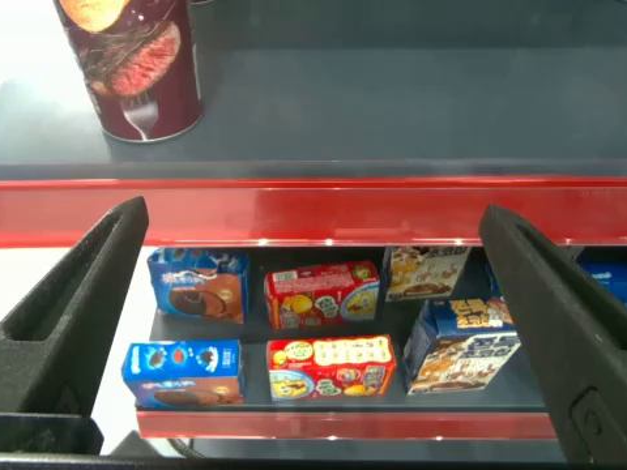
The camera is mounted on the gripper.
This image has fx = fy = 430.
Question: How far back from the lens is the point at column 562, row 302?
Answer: 3.7 inches

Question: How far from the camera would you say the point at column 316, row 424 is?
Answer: 21.8 inches

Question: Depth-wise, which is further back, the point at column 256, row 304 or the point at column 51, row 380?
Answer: the point at column 256, row 304

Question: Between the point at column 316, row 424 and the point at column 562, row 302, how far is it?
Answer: 20.3 inches

